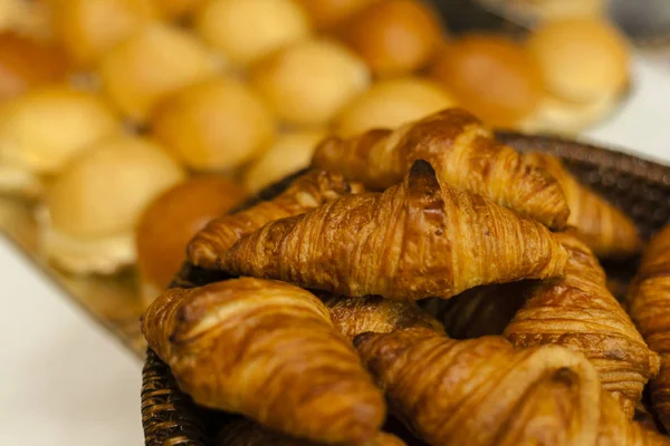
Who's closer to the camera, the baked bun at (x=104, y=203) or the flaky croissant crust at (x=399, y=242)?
flaky croissant crust
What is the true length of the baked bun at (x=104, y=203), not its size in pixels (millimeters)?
79
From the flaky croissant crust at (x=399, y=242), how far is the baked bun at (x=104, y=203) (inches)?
9.4
